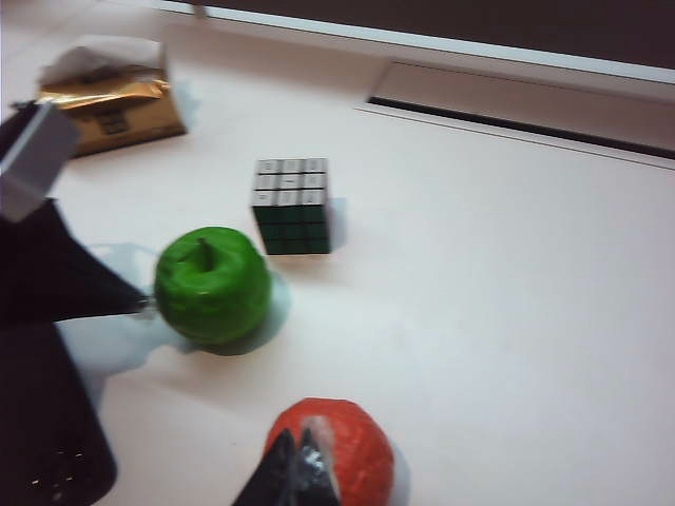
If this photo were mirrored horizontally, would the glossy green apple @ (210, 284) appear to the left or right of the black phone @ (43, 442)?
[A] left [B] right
A
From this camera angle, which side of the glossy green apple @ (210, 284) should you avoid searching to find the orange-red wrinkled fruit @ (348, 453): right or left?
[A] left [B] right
A
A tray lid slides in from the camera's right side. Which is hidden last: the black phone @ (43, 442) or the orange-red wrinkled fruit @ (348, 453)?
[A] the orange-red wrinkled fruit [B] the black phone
B
